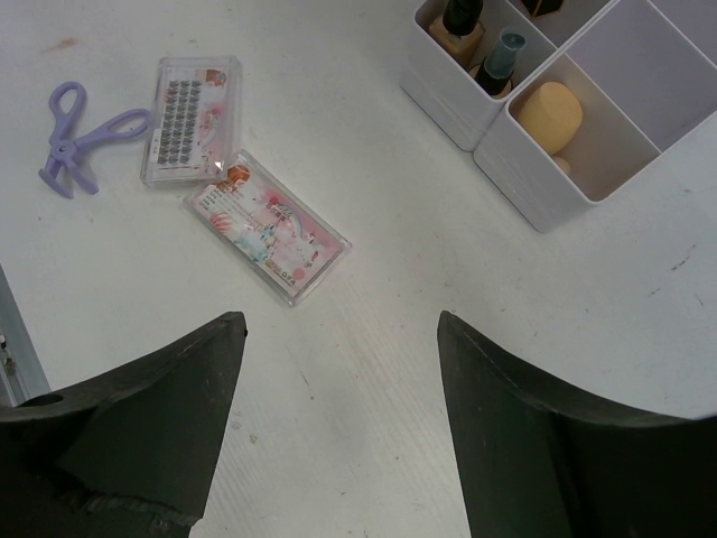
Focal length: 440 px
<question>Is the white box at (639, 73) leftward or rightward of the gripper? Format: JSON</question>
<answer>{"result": "right"}</answer>
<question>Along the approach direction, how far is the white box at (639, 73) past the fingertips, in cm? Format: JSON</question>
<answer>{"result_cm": 22.1}</answer>
